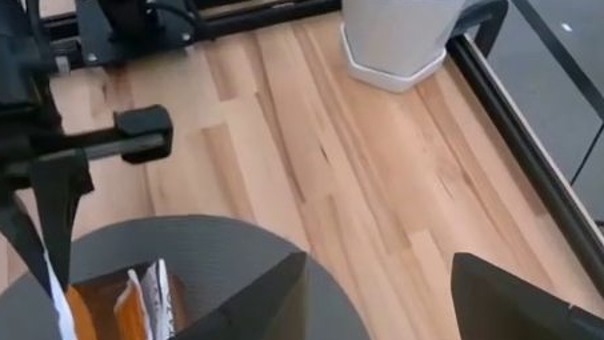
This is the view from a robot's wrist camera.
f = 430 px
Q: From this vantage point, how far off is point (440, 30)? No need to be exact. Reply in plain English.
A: Close to 0.44 m.
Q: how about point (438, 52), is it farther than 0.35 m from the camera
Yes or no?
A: yes
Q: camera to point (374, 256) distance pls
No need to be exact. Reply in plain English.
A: Close to 0.42 m.
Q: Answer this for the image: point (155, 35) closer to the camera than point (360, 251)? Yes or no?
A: no
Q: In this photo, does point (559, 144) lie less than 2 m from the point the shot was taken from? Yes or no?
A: yes
